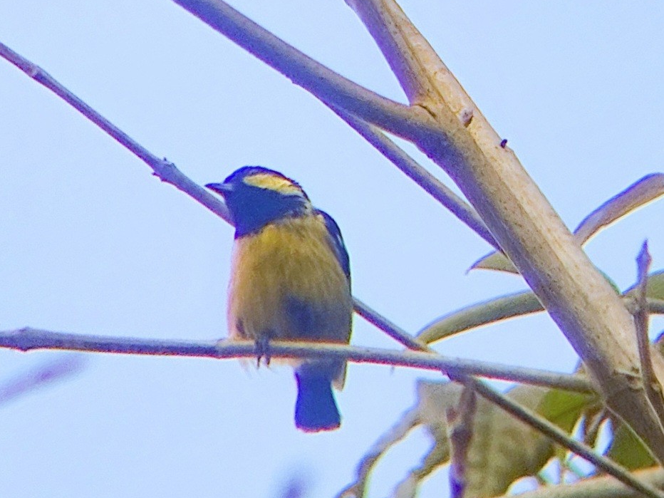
Measured across, the bird at pixel 288,283 comes to 44 mm.
In this image, the depth of the bird at pixel 288,283 is roughly 590 mm.
